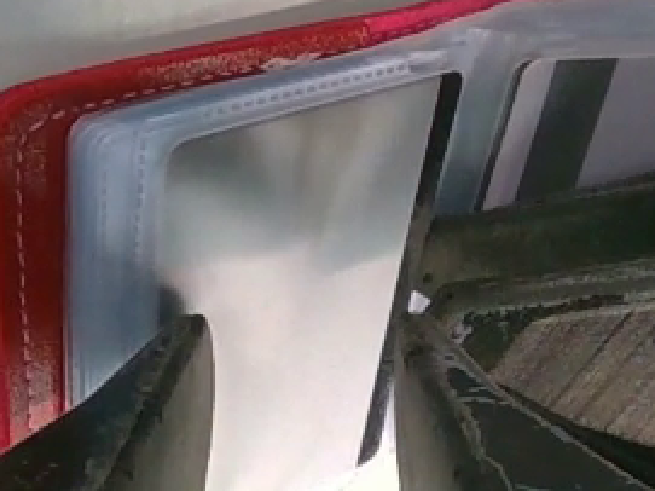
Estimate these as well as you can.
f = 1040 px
Operator: hey which is further back, the pale grey card at [291, 187] or the spot at [85, 223]
Robot: The pale grey card at [291, 187].
Operator: hey which is further back, the spot at [158, 177] or the spot at [346, 356]
Robot: The spot at [346, 356].
Operator: hey which is further back, the spot at [228, 61] or the spot at [453, 15]
Robot: The spot at [453, 15].
